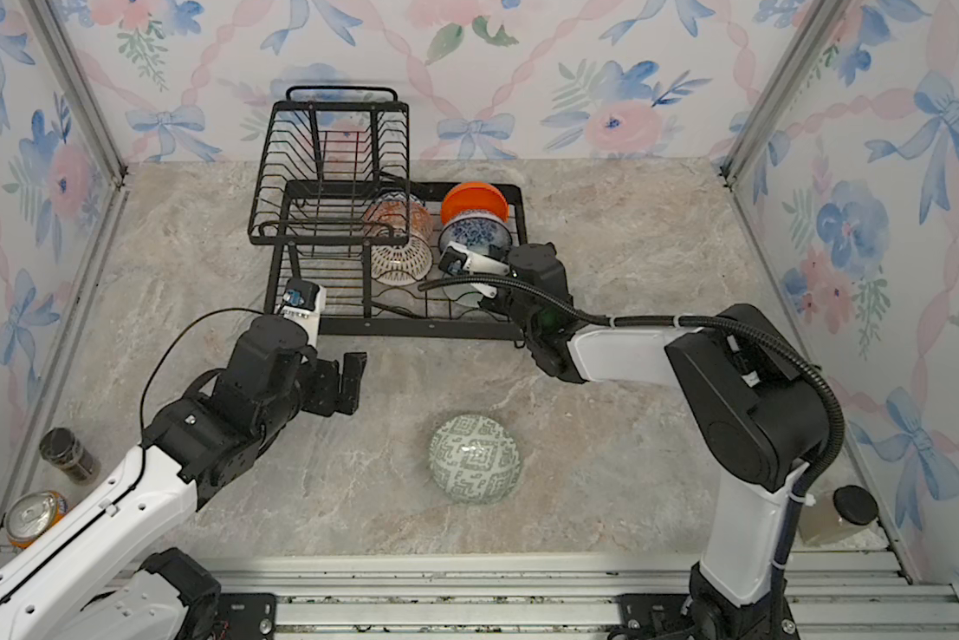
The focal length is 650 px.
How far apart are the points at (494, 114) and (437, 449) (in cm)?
61.2
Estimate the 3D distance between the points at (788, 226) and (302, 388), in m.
0.904
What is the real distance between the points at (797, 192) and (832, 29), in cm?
26.1
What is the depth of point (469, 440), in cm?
88.1
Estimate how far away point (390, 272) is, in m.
1.058
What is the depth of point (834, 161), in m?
1.013
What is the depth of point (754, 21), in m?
1.032
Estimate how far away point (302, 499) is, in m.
0.851
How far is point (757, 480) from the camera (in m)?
0.512
